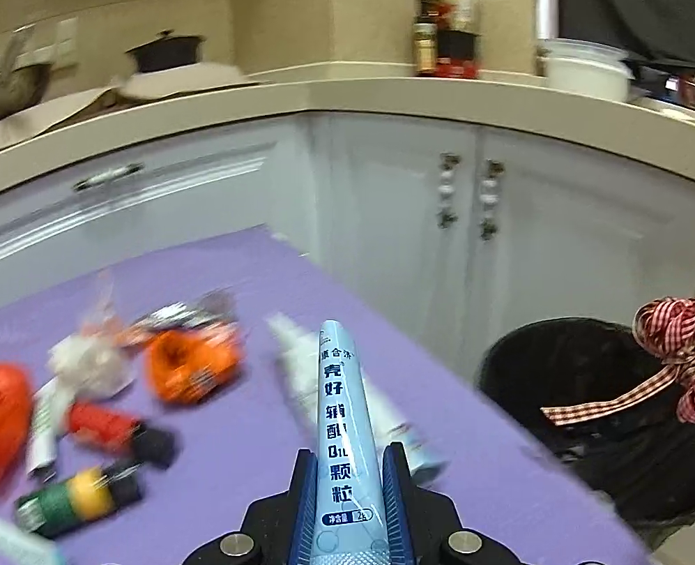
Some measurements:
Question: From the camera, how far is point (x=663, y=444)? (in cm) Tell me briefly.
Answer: Point (x=663, y=444) sits 33.8 cm from the camera.

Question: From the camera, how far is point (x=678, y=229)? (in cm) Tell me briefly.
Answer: Point (x=678, y=229) sits 38.3 cm from the camera.

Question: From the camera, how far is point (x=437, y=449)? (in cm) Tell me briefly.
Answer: Point (x=437, y=449) sits 19.7 cm from the camera.

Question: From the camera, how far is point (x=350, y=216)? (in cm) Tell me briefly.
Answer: Point (x=350, y=216) sits 84.9 cm from the camera.

